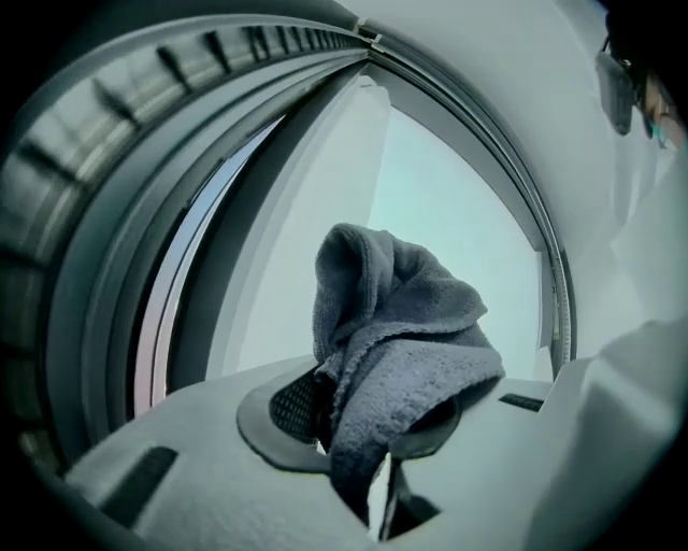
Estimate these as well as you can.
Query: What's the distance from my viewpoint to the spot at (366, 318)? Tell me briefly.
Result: About 8.9 cm.
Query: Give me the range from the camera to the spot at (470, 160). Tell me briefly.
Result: Roughly 25.4 cm.
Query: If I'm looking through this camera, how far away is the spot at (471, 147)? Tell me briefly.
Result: Roughly 22.6 cm.
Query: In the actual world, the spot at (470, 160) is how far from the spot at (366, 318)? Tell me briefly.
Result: approx 40.8 cm
